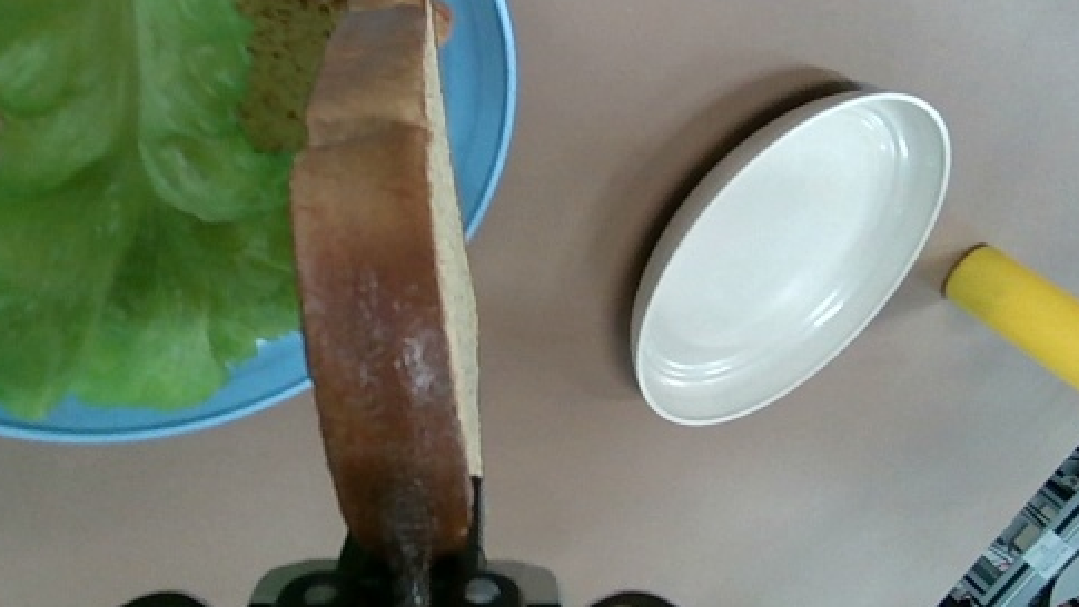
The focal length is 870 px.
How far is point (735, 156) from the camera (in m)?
0.376
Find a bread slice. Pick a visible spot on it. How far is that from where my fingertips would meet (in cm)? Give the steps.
Where the fingertips would meet: pixel (419, 524), depth ≈ 16.4 cm
Bread slice: pixel (381, 250), depth ≈ 10.7 cm
Ahead = object depth − fingertip depth = 10.7 − 16.4 = -5.7 cm
Right of the fingertips ≈ -0.1 cm
Down from the fingertips ≈ -5.6 cm
Distance = √(ahead² + right² + down²) = √((-5.7)² + (-0.1)² + (-5.6)²) = 8.0 cm
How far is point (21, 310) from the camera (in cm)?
19.5
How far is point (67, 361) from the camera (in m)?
0.202
